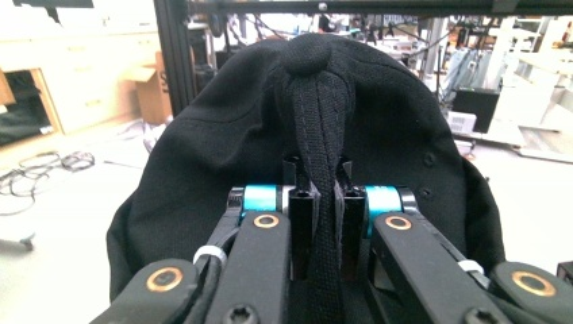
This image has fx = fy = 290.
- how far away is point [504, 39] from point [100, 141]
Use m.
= 3.77
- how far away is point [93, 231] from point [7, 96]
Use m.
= 0.70
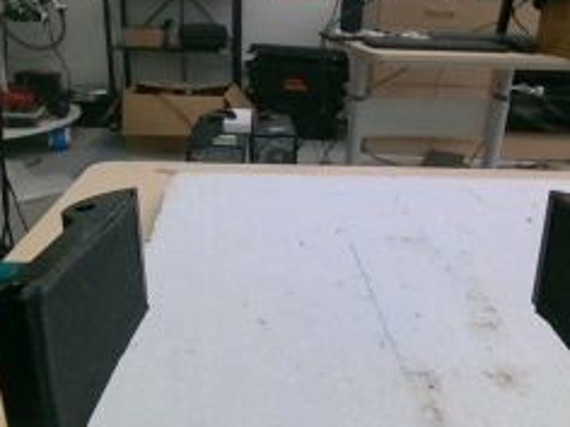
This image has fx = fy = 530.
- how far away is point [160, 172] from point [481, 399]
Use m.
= 0.38
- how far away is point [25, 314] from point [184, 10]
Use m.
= 3.38
